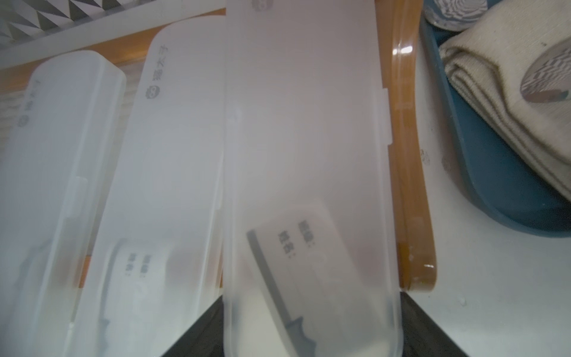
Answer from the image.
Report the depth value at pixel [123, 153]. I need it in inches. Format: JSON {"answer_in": 5.7}
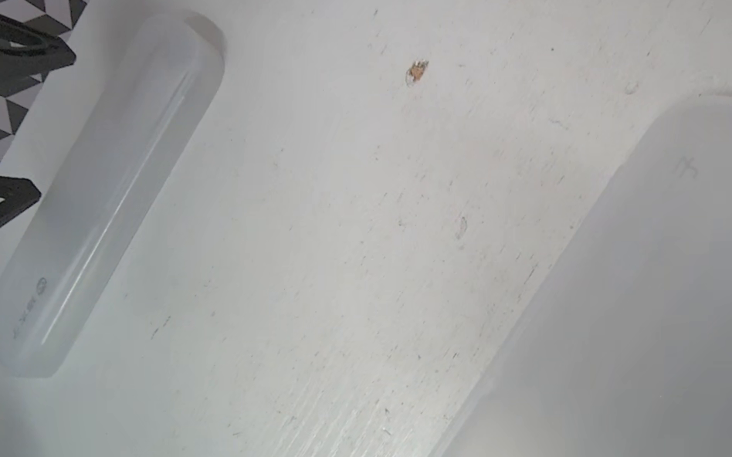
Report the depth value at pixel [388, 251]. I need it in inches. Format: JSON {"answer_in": 8.4}
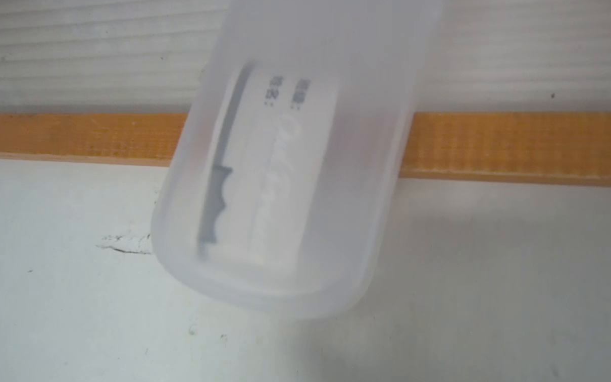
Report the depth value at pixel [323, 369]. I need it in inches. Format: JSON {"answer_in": 4.8}
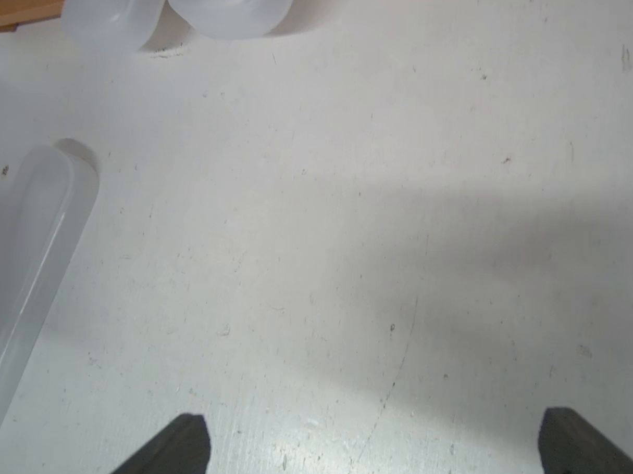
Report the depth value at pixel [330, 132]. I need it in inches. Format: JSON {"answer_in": 7.1}
